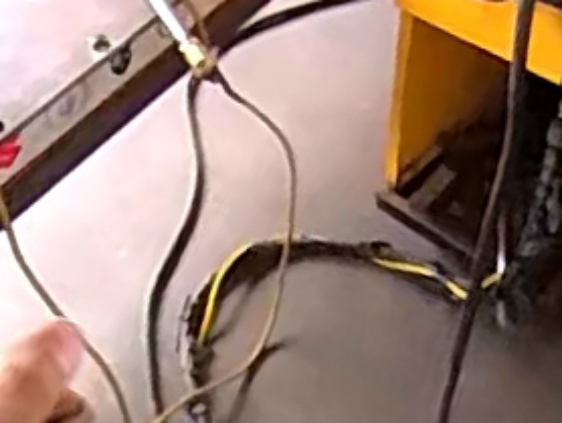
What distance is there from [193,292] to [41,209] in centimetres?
28.0

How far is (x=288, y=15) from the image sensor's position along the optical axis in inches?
90.97

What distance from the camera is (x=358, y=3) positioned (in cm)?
222.4

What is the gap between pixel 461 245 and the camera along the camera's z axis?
1.707m

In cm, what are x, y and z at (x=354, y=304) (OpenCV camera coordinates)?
(11.0, 13.9, 174.1)

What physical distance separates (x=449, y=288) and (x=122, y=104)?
57.9 cm

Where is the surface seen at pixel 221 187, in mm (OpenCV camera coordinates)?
(-105, -43, 2004)

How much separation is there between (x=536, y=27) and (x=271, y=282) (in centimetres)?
58.9

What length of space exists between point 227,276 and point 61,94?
1.963 feet

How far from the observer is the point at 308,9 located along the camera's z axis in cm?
229.3

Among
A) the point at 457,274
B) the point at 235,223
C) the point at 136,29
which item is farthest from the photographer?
the point at 235,223

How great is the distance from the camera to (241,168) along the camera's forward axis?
1983 millimetres

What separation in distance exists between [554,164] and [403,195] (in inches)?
18.59

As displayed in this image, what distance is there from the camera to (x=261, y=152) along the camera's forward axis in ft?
6.452

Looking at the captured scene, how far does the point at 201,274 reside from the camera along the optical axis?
77.75 inches

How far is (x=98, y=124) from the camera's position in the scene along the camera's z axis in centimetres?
139.6

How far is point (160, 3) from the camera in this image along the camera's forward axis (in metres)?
1.304

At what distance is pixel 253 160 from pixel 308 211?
0.203m

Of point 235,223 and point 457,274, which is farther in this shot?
point 235,223

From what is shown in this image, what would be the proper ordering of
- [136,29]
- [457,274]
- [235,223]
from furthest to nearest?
[235,223] > [457,274] > [136,29]

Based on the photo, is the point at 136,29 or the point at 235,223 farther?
the point at 235,223

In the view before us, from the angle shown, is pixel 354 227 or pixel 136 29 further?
pixel 354 227

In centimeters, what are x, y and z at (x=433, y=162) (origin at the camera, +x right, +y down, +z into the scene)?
(22.8, -7.4, 173.3)
